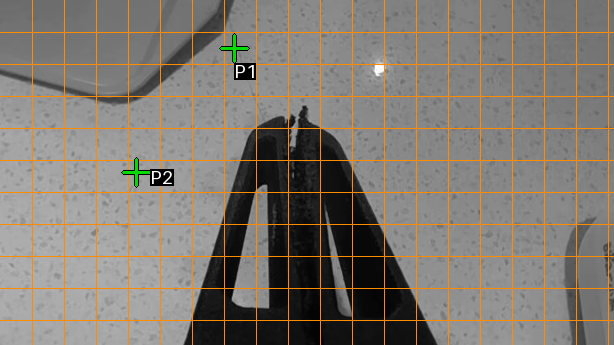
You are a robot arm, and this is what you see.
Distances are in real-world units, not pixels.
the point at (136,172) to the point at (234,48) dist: 9.9 centimetres
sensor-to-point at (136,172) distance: 30.4 centimetres
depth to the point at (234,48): 34.5 centimetres
